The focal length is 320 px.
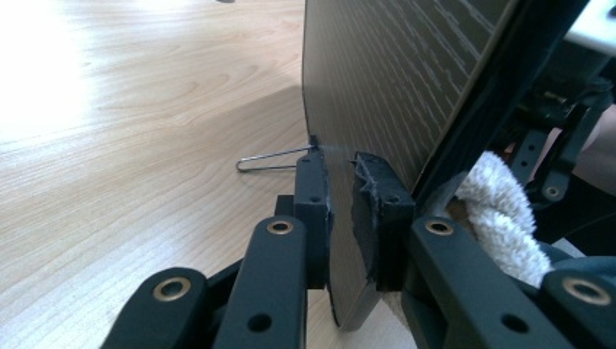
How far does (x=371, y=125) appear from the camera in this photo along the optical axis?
13.9 cm

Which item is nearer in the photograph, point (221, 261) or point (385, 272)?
point (385, 272)

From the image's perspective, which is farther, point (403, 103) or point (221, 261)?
point (221, 261)

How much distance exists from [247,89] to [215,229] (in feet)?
0.595

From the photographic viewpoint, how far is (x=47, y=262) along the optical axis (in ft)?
0.588

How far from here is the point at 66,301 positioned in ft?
0.563

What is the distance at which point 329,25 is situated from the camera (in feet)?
0.782

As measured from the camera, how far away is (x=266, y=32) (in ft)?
1.489

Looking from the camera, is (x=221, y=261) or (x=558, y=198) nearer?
(x=558, y=198)

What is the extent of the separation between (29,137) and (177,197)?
0.109m

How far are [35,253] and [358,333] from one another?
208mm

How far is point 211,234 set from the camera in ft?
0.749

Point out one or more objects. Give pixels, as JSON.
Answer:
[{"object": "thin bent wire", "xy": [272, 157]}]

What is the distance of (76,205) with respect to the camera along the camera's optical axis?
0.205m

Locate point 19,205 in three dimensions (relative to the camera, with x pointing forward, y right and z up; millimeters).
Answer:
(192, -177, -19)

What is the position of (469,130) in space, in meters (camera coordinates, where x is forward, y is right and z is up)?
(0.068, 0.035, 0.010)

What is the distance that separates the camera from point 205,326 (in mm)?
60

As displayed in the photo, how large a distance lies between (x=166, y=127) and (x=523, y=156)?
26.3 cm
